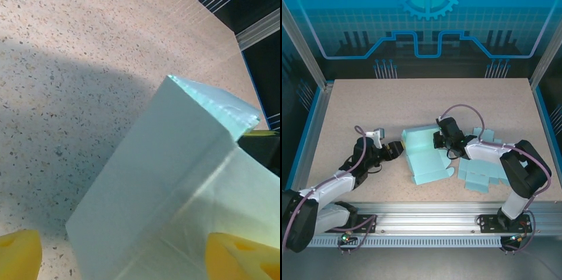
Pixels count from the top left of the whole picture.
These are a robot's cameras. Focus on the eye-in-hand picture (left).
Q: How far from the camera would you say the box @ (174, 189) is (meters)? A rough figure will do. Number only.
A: 0.10
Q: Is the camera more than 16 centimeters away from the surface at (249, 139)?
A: Yes.
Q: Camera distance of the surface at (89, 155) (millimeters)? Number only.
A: 239
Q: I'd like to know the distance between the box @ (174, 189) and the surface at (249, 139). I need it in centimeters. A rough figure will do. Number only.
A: 14
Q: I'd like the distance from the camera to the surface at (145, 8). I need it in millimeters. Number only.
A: 434
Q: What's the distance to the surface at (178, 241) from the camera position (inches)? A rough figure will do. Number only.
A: 4
